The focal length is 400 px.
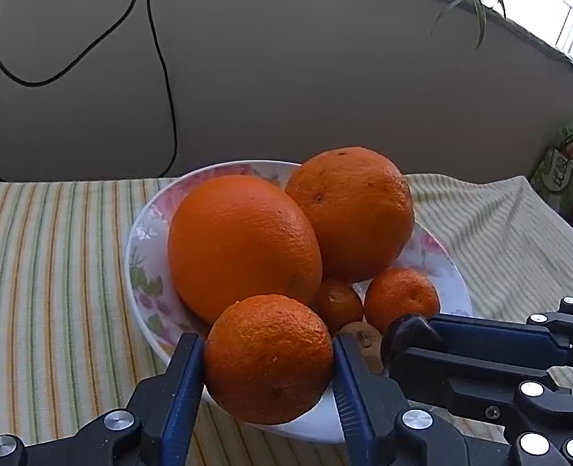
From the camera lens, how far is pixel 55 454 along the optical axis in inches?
2.57

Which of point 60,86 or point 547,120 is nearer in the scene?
point 60,86

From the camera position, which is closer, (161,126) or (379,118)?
(161,126)

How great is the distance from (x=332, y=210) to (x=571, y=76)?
2.459 ft

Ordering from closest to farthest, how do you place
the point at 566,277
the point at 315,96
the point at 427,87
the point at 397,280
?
the point at 397,280 < the point at 566,277 < the point at 315,96 < the point at 427,87

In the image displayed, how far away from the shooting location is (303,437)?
126mm

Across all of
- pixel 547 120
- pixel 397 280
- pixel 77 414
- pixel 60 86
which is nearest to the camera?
pixel 77 414

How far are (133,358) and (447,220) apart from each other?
0.267m

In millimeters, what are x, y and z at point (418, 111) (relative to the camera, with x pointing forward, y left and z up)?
(560, -199, 183)

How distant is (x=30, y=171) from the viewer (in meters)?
0.408

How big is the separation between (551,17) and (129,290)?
2087 mm

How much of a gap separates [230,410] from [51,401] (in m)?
0.090

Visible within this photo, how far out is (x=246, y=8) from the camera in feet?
1.260

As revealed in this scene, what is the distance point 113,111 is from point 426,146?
1.534ft

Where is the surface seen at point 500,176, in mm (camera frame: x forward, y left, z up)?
(737, -442, 118)

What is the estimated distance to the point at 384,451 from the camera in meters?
0.072

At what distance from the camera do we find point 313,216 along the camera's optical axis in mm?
196

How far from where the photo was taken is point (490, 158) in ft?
2.260

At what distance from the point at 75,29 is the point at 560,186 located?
886 mm

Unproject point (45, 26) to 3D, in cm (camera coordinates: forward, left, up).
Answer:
(31.2, 24.1, 21.2)

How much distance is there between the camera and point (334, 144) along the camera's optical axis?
0.553m

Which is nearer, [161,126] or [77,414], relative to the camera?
[77,414]

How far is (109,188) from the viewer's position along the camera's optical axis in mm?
247
